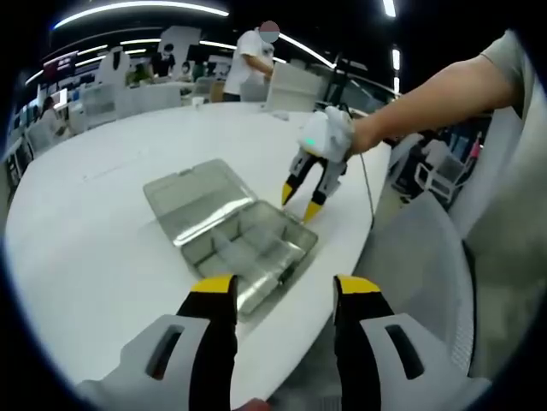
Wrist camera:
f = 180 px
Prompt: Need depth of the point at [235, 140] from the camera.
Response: Around 61.0 cm

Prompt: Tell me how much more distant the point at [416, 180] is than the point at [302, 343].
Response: Around 187.7 cm

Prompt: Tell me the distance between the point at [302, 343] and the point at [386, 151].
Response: Around 141.9 cm

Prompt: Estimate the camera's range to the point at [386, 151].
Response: Around 121.1 cm

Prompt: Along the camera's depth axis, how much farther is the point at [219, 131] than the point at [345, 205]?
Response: Around 21.8 cm

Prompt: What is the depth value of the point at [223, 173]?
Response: Around 32.4 cm

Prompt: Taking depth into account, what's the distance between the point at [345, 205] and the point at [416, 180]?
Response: Around 239.9 cm

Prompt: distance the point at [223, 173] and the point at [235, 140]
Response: Around 33.2 cm

